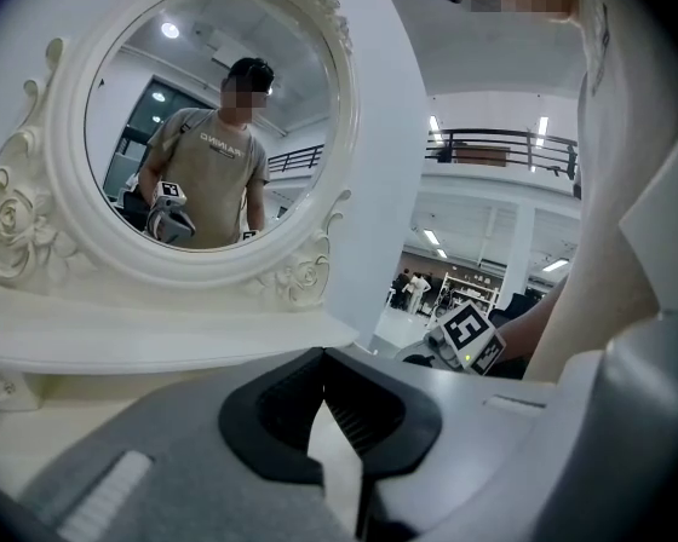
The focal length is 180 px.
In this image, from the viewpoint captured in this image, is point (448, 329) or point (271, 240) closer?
point (448, 329)

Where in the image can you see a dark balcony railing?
(500, 148)

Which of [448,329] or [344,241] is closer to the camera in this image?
[448,329]

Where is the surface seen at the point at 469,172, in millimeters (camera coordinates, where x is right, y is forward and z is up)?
(1981, 2224, 1436)

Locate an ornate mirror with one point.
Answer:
(216, 121)

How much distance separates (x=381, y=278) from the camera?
0.829m

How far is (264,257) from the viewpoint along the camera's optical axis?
1.011 feet

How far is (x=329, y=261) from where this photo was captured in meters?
0.478

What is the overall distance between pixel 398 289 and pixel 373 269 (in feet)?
19.881

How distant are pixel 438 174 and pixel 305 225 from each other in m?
3.111

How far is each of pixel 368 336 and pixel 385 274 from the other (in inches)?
14.07

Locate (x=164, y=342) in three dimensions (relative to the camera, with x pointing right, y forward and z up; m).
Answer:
(-0.213, 0.161, -0.094)

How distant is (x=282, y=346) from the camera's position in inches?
10.69

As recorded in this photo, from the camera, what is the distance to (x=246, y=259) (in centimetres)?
28.3

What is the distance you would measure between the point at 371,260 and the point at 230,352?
1.845 ft

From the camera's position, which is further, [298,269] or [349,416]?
[298,269]

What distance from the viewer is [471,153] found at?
243.3 centimetres

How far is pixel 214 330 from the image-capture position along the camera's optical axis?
23.9cm

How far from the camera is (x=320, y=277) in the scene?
1.511ft
